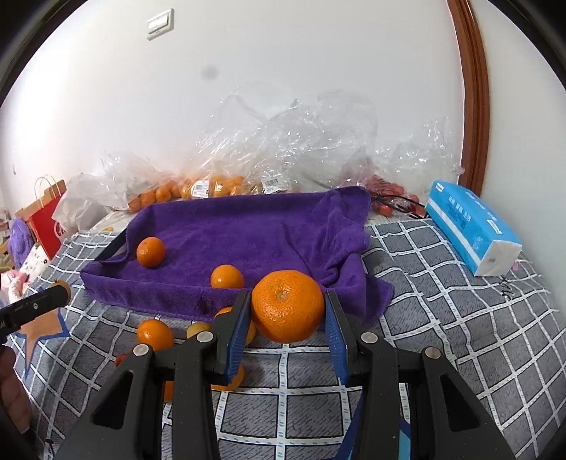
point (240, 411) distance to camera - 11 cm.
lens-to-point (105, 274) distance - 21 cm.
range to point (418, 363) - 6 cm.
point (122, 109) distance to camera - 41 cm.
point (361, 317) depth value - 16 cm.
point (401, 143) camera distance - 40 cm.
